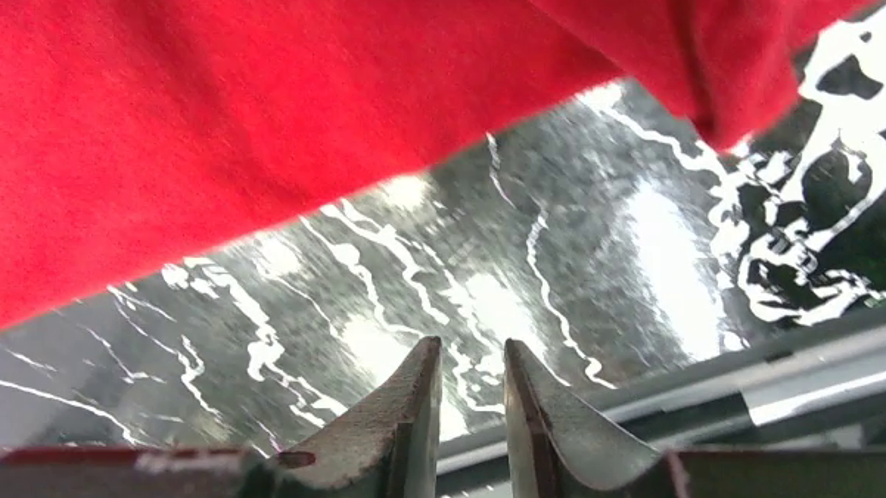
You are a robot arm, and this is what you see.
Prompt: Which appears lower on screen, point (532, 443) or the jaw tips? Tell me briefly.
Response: Point (532, 443) is lower in the photo.

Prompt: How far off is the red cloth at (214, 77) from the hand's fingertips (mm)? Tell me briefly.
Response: About 90 mm straight-line.

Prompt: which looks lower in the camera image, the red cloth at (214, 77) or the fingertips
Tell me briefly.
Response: In the camera image, the fingertips appear lower than the red cloth at (214, 77).

